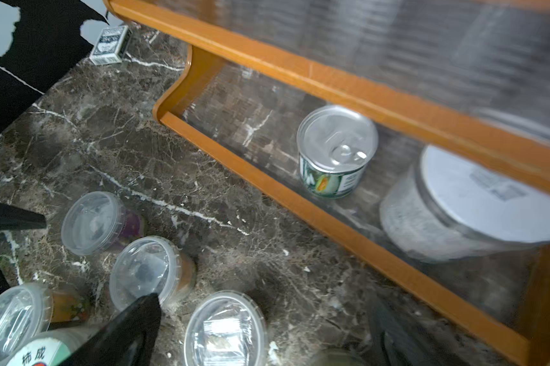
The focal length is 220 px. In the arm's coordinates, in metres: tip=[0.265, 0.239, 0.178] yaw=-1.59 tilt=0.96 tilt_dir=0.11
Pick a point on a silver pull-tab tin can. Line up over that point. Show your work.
Silver pull-tab tin can: at (337, 153)
Spot straight below the gripper: (289, 303)
Offset right in the picture: about 0.059 m
Offset up in the picture: about 0.118 m
Picture right, in the arm's axes = (cos(yaw), sin(yaw)) = (cos(-1.59), sin(-1.59)) = (-0.019, -1.000)
Picture up, in the arm's axes = (-sin(yaw), cos(yaw)) = (1.000, -0.019)
Move = offset right * picture right + offset up * picture up = 0.059 * (-0.019, -1.000) + 0.118 * (1.000, -0.019) = (0.117, -0.061) m
New position = tip + move = (0.265, 0.239) + (0.117, -0.061) = (0.382, 0.178) m
Distance to move = sqrt(0.117^2 + (-0.061)^2) = 0.132 m
Lined up already (within 0.02 m)? 0.132 >= 0.02, so no
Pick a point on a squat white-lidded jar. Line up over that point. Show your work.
Squat white-lidded jar: at (473, 203)
Spot straight below the gripper: (289, 303)
Offset right in the picture: about 0.124 m
Offset up in the picture: about 0.051 m
Picture right, in the arm's axes = (cos(yaw), sin(yaw)) = (cos(-1.59), sin(-1.59)) = (-0.019, -1.000)
Picture up, in the arm's axes = (-sin(yaw), cos(yaw)) = (1.000, -0.019)
Move = offset right * picture right + offset up * picture up = 0.124 * (-0.019, -1.000) + 0.051 * (1.000, -0.019) = (0.049, -0.125) m
New position = tip + move = (0.265, 0.239) + (0.049, -0.125) = (0.314, 0.114) m
Distance to move = sqrt(0.049^2 + (-0.125)^2) = 0.134 m
Lined up already (within 0.02 m)? 0.134 >= 0.02, so no
